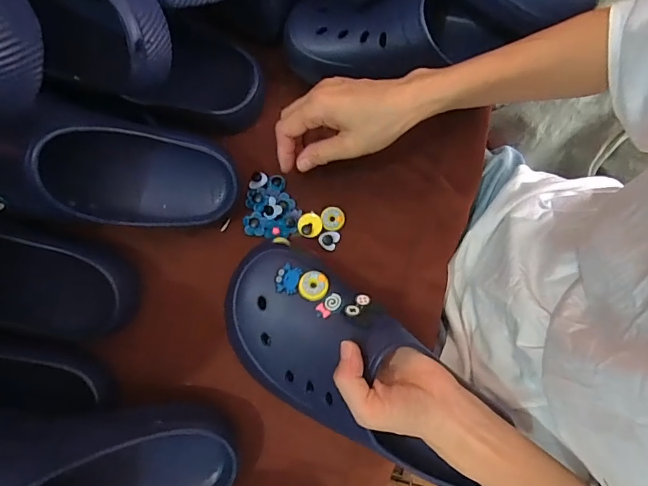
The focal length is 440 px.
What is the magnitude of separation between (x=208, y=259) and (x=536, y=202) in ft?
1.201

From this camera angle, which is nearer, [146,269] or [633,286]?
[633,286]

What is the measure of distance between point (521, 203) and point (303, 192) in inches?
9.64

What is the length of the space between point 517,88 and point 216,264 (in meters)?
0.328

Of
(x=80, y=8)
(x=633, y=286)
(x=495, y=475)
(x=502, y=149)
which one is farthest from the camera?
(x=502, y=149)

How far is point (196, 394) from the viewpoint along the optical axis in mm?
425

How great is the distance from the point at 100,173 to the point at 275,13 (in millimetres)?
231

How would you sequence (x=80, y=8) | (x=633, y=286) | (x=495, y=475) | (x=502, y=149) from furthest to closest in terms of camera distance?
1. (x=502, y=149)
2. (x=80, y=8)
3. (x=495, y=475)
4. (x=633, y=286)

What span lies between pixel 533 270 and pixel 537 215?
94 millimetres

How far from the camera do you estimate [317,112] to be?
37.1 centimetres

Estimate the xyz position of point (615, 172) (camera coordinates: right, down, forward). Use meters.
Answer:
(0.516, -0.124, 0.764)

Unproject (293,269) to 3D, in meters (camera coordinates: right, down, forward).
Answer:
(-0.025, 0.023, 0.375)

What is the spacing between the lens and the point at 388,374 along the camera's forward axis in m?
0.349

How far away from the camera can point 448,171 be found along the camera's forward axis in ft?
1.511

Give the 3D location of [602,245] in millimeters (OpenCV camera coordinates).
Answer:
(210, 2, 323)

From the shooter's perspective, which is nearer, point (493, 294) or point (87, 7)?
point (87, 7)

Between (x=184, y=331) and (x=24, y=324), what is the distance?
0.135 meters

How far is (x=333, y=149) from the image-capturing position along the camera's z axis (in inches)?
15.35

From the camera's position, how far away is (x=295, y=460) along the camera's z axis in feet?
1.346

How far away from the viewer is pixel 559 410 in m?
0.309

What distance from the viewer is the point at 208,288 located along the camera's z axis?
0.457 meters

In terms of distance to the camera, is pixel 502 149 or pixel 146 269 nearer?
pixel 146 269

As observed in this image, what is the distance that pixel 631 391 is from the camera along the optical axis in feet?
0.769
